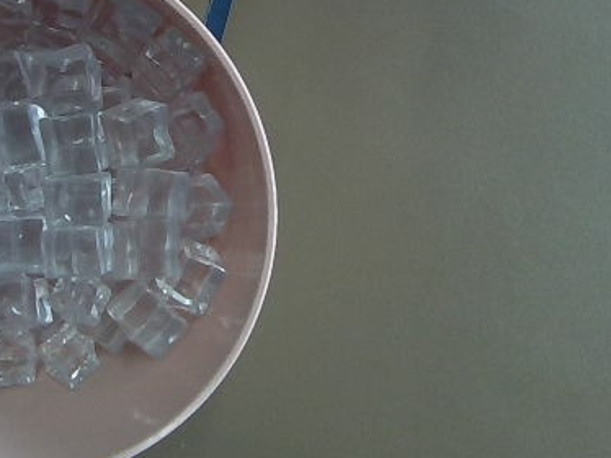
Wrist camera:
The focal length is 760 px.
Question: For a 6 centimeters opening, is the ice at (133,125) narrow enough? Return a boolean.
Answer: True

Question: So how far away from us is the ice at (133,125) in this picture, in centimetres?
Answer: 30.3 centimeters.

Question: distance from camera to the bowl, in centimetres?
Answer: 30.6 centimeters.

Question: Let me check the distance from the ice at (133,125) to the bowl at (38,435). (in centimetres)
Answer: 13.2 centimeters.

